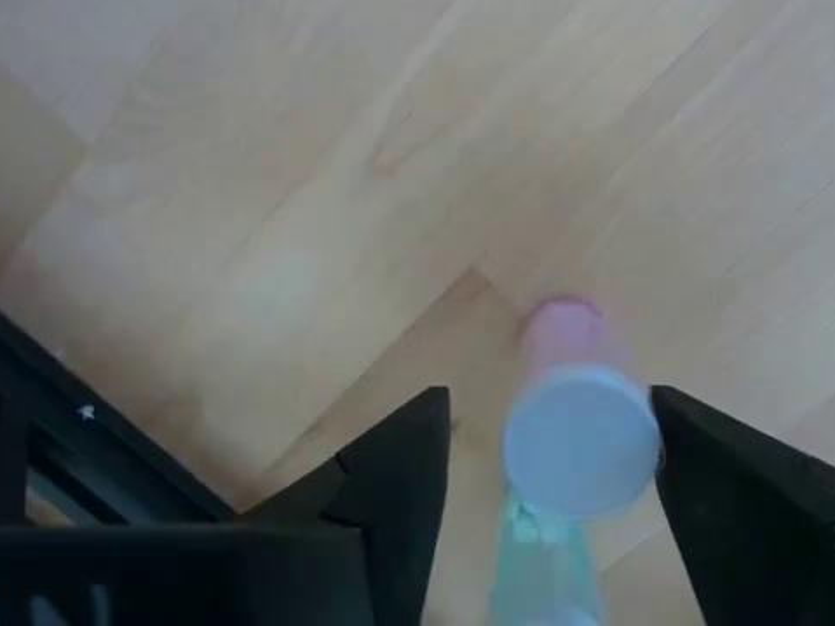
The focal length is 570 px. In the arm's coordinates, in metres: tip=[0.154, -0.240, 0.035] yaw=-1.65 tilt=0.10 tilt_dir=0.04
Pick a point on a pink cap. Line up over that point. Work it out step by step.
Pink cap: pixel (576, 417)
Where the gripper would land: (541, 416)
Offset right in the picture ≈ 0.003 m
Offset up in the picture ≈ 0.008 m
Picture right, in the arm's axes = (cos(yaw), sin(yaw)) = (cos(-1.65), sin(-1.65)) = (-0.079, -0.997)
Picture up, in the arm's axes = (-sin(yaw), cos(yaw)) = (0.997, -0.079)
Move = offset right * picture right + offset up * picture up = 0.003 * (-0.079, -0.997) + 0.008 * (0.997, -0.079) = (0.008, -0.004) m
Goal = tip + move = (0.154, -0.240) + (0.008, -0.004) = (0.162, -0.244) m
Length of the move = sqrt(0.008^2 + (-0.004)^2) = 0.009 m
Lined up to begin with (within 0.02 m)? 0.009 < 0.02, so yes
